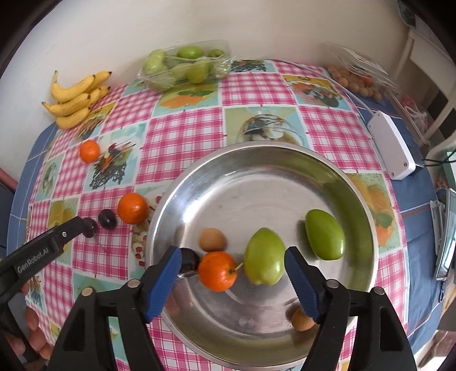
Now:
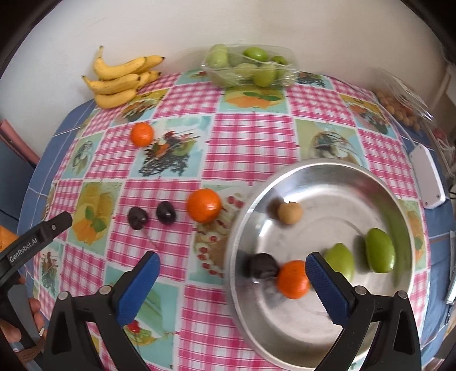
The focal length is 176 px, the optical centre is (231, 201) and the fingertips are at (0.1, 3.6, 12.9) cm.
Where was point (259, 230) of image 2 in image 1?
[180, 225]
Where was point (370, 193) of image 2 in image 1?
[309, 172]
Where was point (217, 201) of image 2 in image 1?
[141, 202]
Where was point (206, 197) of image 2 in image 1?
[131, 200]
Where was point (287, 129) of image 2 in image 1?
[215, 121]
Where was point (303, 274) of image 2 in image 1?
[221, 264]
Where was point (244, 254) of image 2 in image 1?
[166, 250]
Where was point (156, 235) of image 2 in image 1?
[104, 240]
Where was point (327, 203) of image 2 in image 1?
[256, 189]
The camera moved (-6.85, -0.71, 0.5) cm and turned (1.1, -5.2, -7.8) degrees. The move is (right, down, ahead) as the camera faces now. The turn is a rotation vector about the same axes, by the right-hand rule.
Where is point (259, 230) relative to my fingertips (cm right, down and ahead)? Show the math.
Same point in image 1: (180, 225)
Lens distortion: small
Without the rotation = (180, 225) rotated by (-1.1, 5.2, 7.8) degrees = (194, 222)
Shift in x = 194 - 259 = -65 px
Pixels from centre = 194 - 231 = -37 px
Depth = (focal length * move right - pixels from centre * move ahead) / shift = (176 * (-6.85) - (-37) * 0.5) / (-65) = (-1205.6 - (-18.5)) / (-65) = -1187.1 / (-65) = 18.3 cm
Right of the camera = (x - centre x) * depth / focal length = (259 - 231) * 18.3 / 176 = 2.9 cm
Down from the camera = (y - centre y) * depth / focal length = (230 - 201) * 18.3 / 176 = 3.0 cm
Offset = (right, down, depth) - fingertips = (2.9, 3.0, 18.3) - (0.1, 3.6, 12.9) = (2.8, -0.6, 5.4) cm
If I closed now, would that point be between the fingertips? no
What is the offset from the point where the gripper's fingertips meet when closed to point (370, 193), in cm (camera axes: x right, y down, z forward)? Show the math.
Same point in image 1: (309, 172)
Lens distortion: too large to triangulate
Estimated depth ≈ 17.0 cm
Right of the camera ≈ 17.6 cm
Down from the camera ≈ -0.9 cm
Offset = (right, down, depth) - fingertips = (17.6, -0.9, 17.0) - (0.1, 3.6, 12.9) = (17.5, -4.5, 4.1) cm
If I closed now, would that point be between the fingertips? no
